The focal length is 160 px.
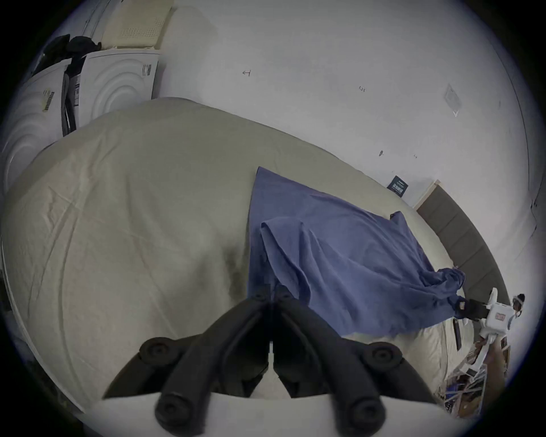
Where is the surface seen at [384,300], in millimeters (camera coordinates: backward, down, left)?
(-226, 149, -204)

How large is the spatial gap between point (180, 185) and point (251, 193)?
0.133 m

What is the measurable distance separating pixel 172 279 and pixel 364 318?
271 millimetres

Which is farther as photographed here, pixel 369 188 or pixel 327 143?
pixel 327 143

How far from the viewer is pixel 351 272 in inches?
9.56

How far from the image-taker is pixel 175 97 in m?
0.760

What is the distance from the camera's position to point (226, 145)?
41.1cm

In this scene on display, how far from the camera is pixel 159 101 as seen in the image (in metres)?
0.566

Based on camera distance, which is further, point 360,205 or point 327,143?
point 327,143

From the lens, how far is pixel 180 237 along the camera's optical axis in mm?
188

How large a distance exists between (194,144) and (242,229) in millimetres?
286

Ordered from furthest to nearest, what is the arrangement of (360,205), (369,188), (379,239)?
(369,188) → (360,205) → (379,239)

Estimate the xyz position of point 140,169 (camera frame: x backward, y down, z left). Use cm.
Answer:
(-23.2, -9.6, 25.5)

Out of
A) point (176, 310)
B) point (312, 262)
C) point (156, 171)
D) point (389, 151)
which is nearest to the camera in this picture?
point (176, 310)

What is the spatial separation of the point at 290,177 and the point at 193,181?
0.245 m

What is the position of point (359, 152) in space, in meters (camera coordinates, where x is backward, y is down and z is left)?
(-0.906, -0.433, -0.560)

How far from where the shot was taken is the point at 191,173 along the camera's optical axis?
10.87 inches

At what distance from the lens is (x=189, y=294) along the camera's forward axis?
0.149m

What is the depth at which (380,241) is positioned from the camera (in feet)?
1.117

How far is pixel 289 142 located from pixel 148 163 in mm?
601

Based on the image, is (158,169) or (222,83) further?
(222,83)

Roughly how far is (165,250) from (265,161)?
13.59 inches

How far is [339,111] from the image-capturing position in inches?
29.99
